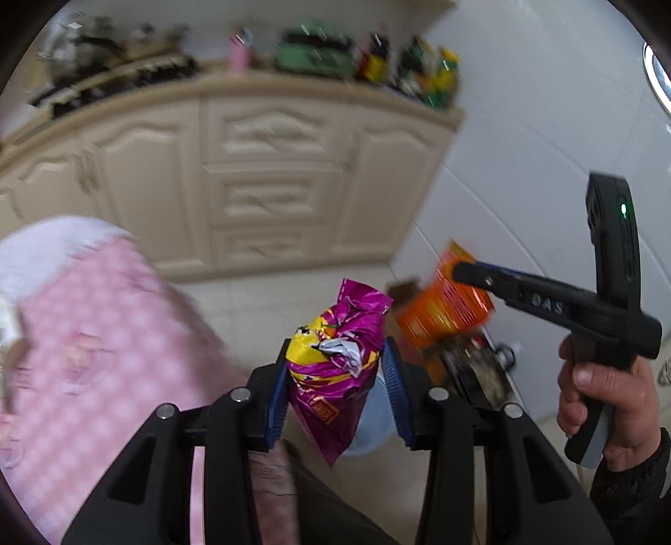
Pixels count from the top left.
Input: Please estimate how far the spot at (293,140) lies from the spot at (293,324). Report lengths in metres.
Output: 0.655
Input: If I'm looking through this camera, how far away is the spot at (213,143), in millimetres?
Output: 569
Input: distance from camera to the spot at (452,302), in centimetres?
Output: 81.2
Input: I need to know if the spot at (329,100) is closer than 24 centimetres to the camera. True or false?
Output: false
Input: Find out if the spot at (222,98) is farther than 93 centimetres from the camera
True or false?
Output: false
